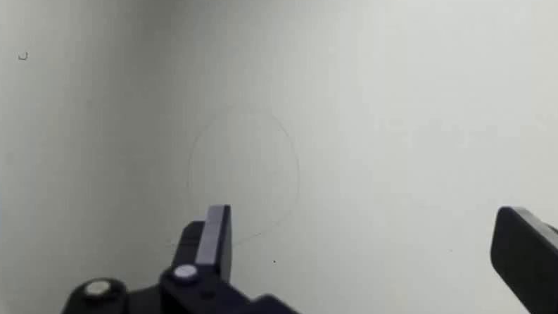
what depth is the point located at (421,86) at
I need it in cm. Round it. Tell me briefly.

About 30 centimeters from the camera.

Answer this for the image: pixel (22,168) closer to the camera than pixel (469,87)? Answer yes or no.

no

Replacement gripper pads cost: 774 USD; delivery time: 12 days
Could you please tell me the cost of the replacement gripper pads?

The replacement gripper pads cost 774 USD.

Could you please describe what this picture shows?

Dark gripper fingers are seen at the lower edges of the view, in front of a plain, pale surface with a faint curved line and a few small dark marks.

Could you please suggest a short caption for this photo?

Open gripper over pale surface

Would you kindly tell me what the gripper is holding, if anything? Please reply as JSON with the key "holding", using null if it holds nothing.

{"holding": null}

